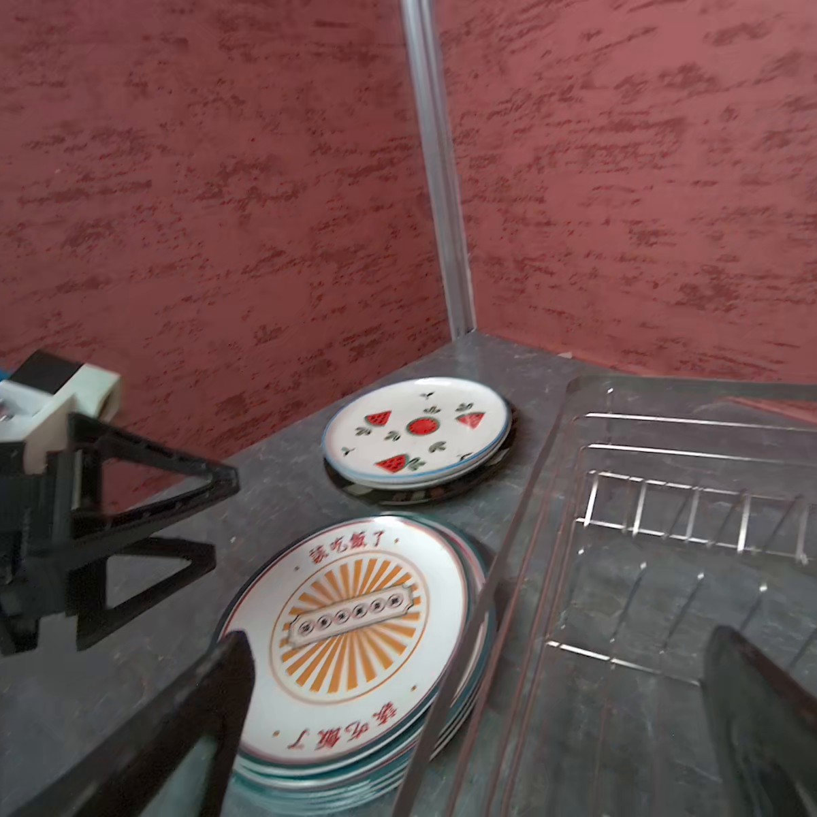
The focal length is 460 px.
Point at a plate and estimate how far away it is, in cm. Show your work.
Position in the image: (421, 429)
Edges: (323, 448), (510, 417)
Size in pixels = √((510 − 323)² + (448 − 417)²) = 190 px
Physical size ≈ 20.6 cm
Depth = focal length × physical size ÷ size in pixels = 460 × 20.6 ÷ 190 = 49.9 cm
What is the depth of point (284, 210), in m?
0.618
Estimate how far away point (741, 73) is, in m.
0.431
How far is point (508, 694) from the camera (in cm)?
30.0
